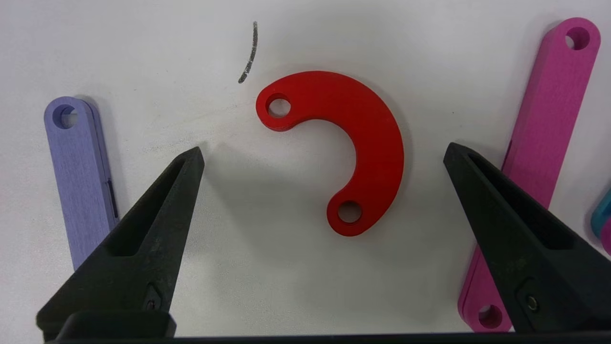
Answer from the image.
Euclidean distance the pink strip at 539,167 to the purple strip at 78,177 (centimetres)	18.1
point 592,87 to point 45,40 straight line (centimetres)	23.2
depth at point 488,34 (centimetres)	12.6
